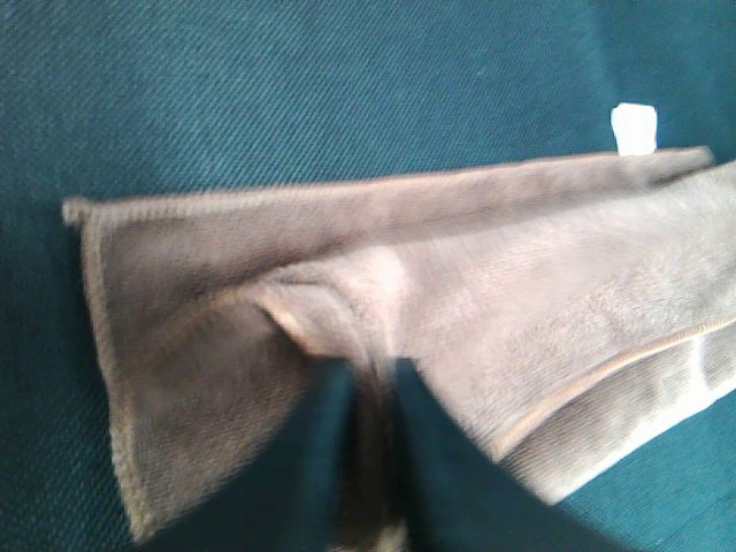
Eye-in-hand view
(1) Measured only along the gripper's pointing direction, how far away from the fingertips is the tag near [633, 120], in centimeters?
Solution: Roughly 21.4 cm.
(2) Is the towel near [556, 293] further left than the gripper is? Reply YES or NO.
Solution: NO
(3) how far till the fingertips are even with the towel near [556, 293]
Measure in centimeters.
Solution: 10.7 cm from the fingertips.
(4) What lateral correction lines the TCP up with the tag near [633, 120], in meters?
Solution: 0.149 m right.
